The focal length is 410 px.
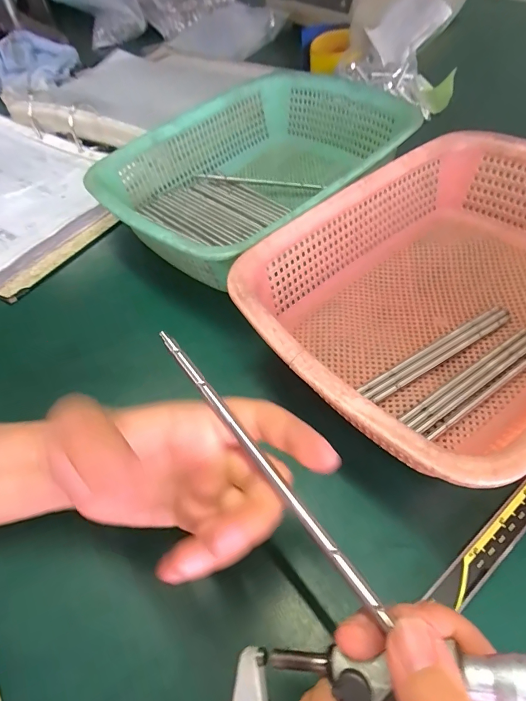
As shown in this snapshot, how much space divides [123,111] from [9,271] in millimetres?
463

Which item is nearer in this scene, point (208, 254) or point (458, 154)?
point (208, 254)

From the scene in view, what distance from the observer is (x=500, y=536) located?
0.773 ft

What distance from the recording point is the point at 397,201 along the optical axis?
371 millimetres

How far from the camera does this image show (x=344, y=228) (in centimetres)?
34.7

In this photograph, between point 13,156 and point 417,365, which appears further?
point 13,156

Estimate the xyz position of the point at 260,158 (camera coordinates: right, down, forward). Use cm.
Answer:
(-0.3, -24.5, 52.5)

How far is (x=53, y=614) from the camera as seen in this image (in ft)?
0.760

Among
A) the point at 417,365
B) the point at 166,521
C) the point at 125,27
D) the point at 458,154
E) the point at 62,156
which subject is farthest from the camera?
the point at 125,27

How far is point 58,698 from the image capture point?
0.211 metres

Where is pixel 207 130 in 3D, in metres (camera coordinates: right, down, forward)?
(-0.063, -0.247, 0.461)

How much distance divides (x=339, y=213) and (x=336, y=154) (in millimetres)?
209

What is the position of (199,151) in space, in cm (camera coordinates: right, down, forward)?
(-7.4, -23.0, 47.8)

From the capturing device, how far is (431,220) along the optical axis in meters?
0.403

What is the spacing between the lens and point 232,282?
0.941ft

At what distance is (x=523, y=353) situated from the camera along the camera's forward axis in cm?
30.6

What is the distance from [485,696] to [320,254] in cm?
28.6

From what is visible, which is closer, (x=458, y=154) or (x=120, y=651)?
(x=120, y=651)

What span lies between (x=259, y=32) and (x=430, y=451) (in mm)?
832

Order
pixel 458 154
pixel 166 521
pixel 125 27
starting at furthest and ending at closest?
pixel 125 27, pixel 458 154, pixel 166 521

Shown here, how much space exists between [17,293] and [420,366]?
0.369 m

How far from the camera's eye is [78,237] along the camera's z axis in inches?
17.49

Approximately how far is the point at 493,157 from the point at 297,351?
27.4cm
